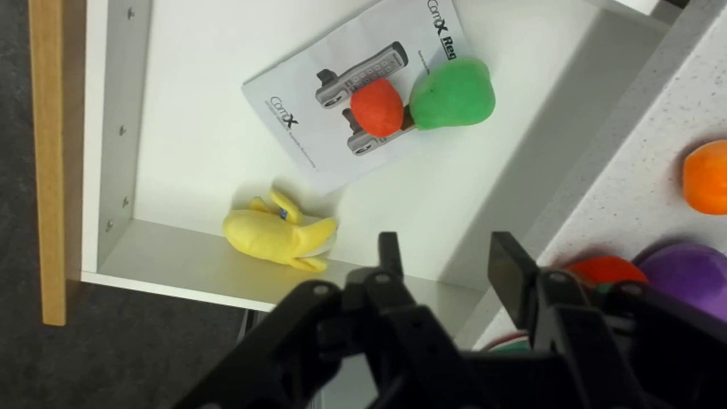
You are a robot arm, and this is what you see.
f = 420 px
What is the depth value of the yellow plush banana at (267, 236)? about 418 mm
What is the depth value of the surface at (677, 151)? about 307 mm
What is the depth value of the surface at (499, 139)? about 454 mm
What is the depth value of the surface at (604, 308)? about 121 mm
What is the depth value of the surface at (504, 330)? about 400 mm
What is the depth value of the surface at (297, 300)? about 114 mm
